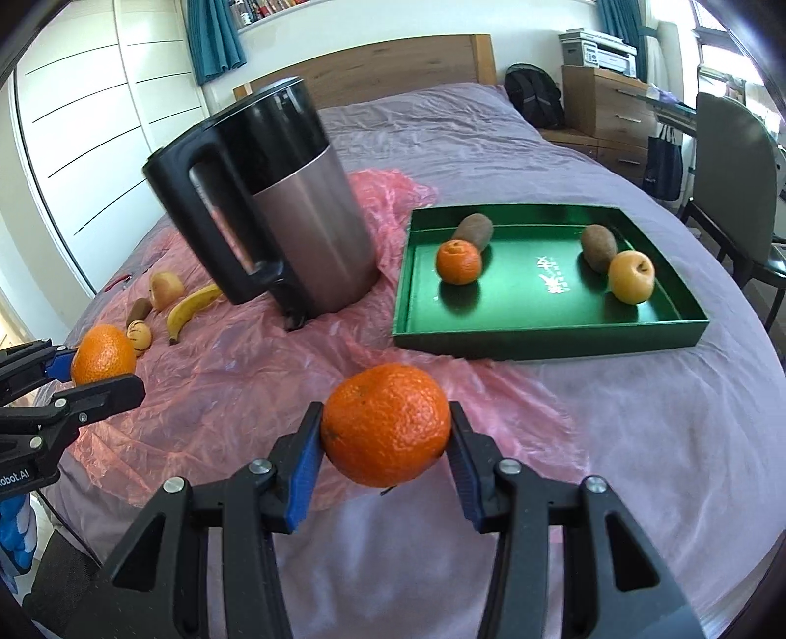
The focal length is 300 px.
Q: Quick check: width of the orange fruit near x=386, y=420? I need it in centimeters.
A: Close to 4.4 centimeters.
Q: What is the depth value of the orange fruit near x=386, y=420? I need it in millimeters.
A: Looks like 89 millimeters.
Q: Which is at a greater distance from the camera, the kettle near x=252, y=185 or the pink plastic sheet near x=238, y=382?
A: The pink plastic sheet is further.
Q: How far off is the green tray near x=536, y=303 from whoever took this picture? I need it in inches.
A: The depth is 10.0 inches.
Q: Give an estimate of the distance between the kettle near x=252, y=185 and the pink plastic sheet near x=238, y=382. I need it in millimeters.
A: Roughly 176 millimeters in a straight line.
